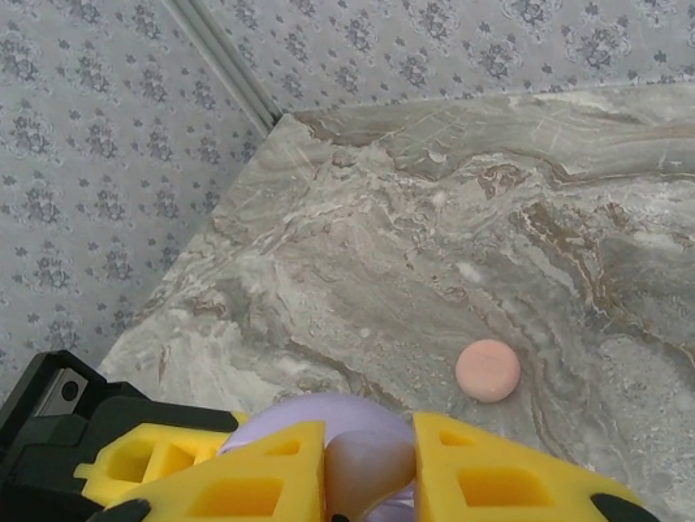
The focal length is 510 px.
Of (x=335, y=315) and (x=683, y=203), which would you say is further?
(x=335, y=315)

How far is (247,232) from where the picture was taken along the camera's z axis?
2.258 ft

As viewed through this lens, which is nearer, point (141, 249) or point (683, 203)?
point (683, 203)

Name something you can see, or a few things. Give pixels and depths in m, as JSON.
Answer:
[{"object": "disc", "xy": [488, 370], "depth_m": 0.386}, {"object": "table", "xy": [570, 237], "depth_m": 0.444}]

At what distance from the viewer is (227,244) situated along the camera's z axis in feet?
2.278

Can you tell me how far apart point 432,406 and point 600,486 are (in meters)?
0.359

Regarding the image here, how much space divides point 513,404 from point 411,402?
0.272 ft

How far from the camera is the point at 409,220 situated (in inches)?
21.79

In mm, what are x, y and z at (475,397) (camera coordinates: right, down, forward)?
(98, 105, 387)

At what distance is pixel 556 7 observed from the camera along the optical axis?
512mm

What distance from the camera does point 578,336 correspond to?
0.387 meters

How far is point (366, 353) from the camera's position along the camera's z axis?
0.474 m

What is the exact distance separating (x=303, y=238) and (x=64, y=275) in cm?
33.2

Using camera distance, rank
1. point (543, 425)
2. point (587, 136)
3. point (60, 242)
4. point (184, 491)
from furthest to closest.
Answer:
point (60, 242) > point (587, 136) > point (543, 425) > point (184, 491)

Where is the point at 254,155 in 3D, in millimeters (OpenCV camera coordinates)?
(-148, -168, 811)

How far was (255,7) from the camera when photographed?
28.07 inches

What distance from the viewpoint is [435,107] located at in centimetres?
66.0

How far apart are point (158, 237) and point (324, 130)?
0.300 m
